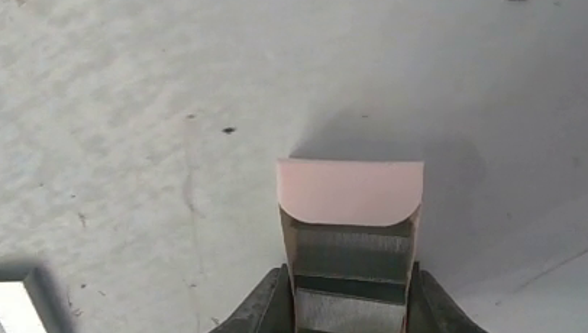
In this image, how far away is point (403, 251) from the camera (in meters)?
0.131

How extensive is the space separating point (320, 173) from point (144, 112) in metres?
0.040

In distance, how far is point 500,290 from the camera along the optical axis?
5.70 inches

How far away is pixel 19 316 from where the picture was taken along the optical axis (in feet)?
0.549

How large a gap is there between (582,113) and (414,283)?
0.158 ft

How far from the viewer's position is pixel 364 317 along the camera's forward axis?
0.448 feet

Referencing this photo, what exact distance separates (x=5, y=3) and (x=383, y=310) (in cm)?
9.9

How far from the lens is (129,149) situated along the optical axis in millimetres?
141

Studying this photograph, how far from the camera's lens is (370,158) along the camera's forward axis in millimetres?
133

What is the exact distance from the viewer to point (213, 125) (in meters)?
0.135

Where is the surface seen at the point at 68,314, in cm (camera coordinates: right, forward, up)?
(-5.9, 17.0, -4.0)

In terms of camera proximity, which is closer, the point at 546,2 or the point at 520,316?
the point at 546,2

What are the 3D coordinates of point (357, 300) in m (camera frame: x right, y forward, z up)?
(0.014, 0.136, -0.030)

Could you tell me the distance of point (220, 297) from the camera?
0.159 meters

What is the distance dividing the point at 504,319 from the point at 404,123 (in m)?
0.059

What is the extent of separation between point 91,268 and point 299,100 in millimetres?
72

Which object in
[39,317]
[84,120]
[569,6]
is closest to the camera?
[569,6]

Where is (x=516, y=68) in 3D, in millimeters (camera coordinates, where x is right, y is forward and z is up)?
(43, 119, 19)

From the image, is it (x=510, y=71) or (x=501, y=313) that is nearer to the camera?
(x=510, y=71)

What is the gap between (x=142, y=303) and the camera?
16.4 centimetres

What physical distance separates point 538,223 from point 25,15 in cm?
11.5

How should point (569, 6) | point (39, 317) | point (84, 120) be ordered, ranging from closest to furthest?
point (569, 6) < point (84, 120) < point (39, 317)
